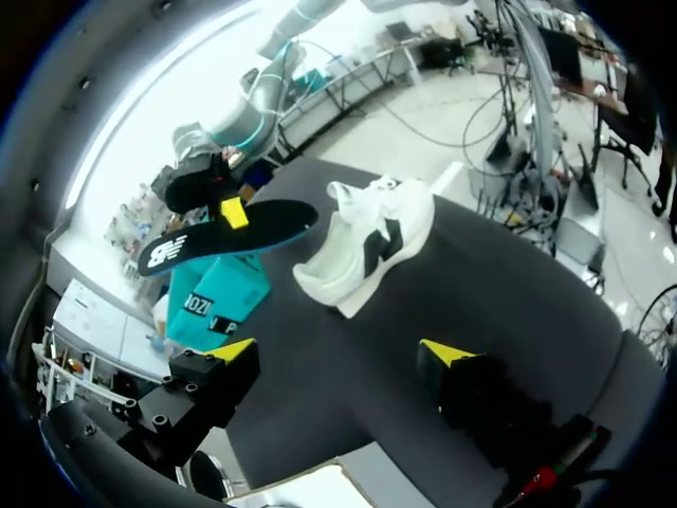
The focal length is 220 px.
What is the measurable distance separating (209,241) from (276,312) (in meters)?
0.28

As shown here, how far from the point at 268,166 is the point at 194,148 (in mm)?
2535

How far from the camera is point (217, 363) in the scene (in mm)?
68

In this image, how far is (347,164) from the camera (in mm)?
2232

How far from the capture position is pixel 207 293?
43.1 centimetres

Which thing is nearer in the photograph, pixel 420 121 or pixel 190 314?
pixel 190 314

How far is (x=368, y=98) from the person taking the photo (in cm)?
304.4

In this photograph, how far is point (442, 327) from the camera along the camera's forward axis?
282 millimetres

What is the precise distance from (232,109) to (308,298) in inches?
16.20

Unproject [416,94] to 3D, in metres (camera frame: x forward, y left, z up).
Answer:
(2.462, -1.119, 2.401)

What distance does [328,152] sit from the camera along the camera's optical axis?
263.0 cm

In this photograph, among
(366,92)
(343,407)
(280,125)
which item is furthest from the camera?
(366,92)

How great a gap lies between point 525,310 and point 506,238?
0.12m

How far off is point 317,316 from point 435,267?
229 mm

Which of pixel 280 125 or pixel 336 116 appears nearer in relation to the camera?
pixel 280 125

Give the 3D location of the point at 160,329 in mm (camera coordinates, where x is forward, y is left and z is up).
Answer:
(2157, 2384, -931)

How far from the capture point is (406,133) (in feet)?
6.59

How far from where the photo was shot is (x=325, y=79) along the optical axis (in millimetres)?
2244

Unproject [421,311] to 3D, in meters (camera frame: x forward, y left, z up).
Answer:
(0.312, -0.123, -0.078)

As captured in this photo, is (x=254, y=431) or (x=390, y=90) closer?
(x=254, y=431)

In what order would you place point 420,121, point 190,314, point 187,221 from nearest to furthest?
1. point 190,314
2. point 420,121
3. point 187,221

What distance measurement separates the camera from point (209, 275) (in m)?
0.41

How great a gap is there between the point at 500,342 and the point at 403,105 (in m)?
3.19
